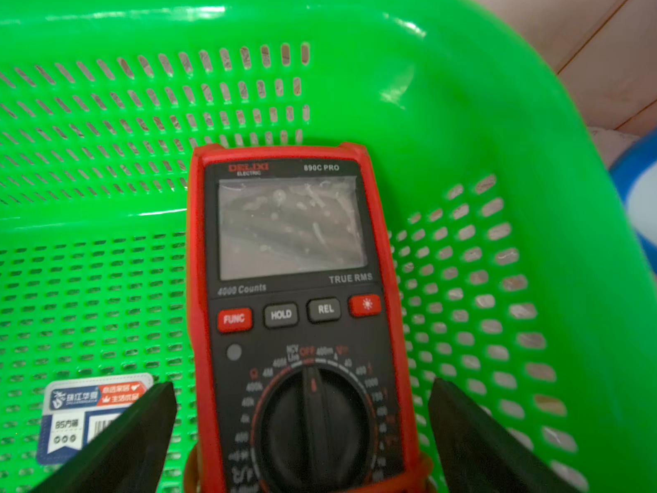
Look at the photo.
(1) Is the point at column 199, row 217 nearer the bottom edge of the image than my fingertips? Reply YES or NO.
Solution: NO
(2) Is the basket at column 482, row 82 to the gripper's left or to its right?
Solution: Right
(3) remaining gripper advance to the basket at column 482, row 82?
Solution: ~0.030 m
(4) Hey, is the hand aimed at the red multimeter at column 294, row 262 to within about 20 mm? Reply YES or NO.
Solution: NO
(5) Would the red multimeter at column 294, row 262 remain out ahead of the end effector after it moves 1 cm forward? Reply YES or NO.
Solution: YES
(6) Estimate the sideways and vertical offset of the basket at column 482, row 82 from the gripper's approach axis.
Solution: 0.051 m right and 0.090 m up
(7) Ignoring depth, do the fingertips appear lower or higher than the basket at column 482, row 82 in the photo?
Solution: Lower
